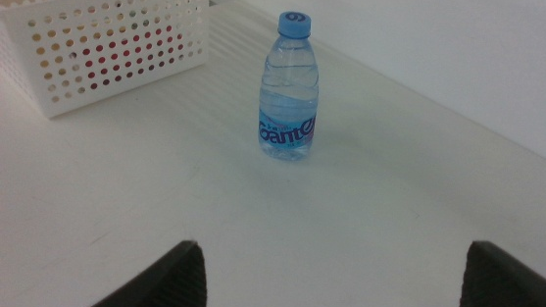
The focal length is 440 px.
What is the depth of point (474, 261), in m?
0.111
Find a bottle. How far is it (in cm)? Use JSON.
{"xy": [288, 91], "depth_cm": 45.3}
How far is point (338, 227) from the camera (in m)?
0.456
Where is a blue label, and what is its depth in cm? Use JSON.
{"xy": [288, 135], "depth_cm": 48.5}
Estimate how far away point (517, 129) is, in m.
0.588
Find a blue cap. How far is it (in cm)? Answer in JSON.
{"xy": [295, 21], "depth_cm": 41.7}
